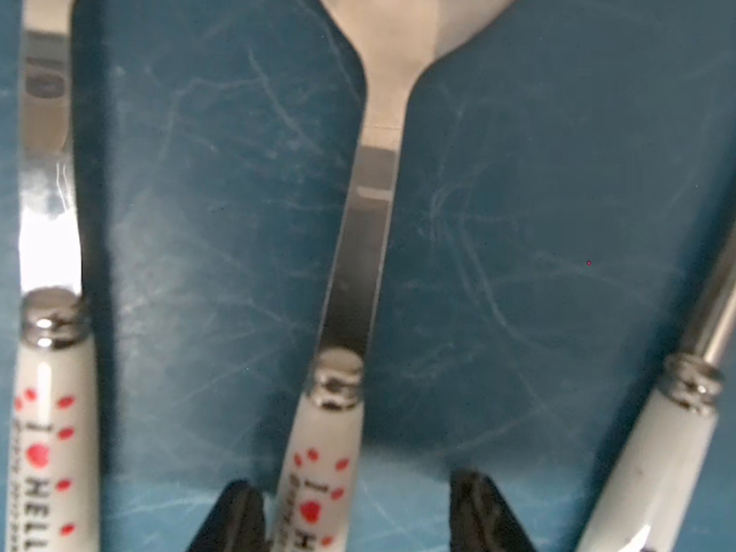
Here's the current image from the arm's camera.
(1) Depth to the surface at [116, 302], please.
Solution: 9.5 cm
(2) What's the depth of the surface at [569, 426] in this frame?
Solution: 11.1 cm
(3) Estimate the camera's range to the surface at [57, 182].
Solution: 8.4 cm
